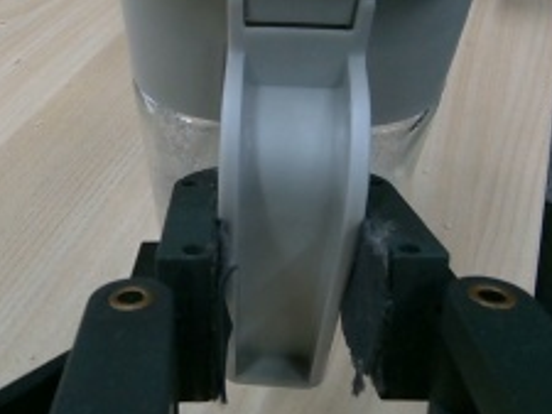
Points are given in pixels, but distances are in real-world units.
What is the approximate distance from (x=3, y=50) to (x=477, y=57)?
0.219 metres

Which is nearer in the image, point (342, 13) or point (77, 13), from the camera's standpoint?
point (342, 13)

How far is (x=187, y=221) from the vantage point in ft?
0.268

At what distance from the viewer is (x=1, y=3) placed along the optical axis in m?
0.257

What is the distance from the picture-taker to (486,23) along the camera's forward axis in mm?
265

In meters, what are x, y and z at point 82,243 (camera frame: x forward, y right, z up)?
(0.173, -0.064, -0.012)

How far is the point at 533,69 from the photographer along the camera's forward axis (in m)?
0.244

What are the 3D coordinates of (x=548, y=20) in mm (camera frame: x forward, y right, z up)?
(270, 135, 93)

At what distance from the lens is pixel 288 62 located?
75 millimetres

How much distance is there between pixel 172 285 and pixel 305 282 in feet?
0.075

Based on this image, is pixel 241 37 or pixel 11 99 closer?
pixel 241 37

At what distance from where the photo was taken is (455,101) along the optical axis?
227 mm

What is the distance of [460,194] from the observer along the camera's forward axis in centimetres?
19.6

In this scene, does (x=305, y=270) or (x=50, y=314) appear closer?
(x=305, y=270)

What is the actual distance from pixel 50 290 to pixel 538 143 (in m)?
0.187

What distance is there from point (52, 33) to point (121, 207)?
0.380 feet

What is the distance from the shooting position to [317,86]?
0.254 ft

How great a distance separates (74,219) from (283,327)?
0.370 ft

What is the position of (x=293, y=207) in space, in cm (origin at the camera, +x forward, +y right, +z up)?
(7.8, 0.2, 0.0)

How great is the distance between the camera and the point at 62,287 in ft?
0.534

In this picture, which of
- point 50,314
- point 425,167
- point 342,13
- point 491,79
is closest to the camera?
point 342,13

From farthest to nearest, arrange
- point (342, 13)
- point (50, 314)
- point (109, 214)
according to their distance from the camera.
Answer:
point (109, 214)
point (50, 314)
point (342, 13)

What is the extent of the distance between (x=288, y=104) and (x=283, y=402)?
9.8cm
